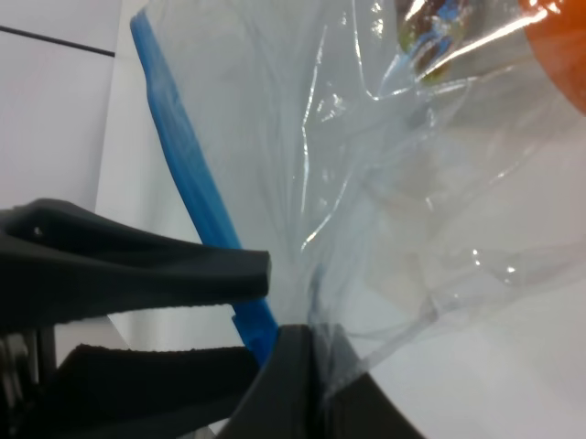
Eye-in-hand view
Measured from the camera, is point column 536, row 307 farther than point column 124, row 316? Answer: Nope.
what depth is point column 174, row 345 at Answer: It's 514 millimeters away.
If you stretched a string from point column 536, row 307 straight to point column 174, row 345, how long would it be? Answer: Around 365 millimeters, point to point.
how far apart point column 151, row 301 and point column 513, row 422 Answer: Approximately 170 millimeters.
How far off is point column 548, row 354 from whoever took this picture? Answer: I'd say 216 millimeters.
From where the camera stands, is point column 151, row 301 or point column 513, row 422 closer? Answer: Pretty sure it's point column 151, row 301.
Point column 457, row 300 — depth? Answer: Roughly 258 millimeters.
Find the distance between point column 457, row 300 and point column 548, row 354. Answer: I get 50 millimeters.
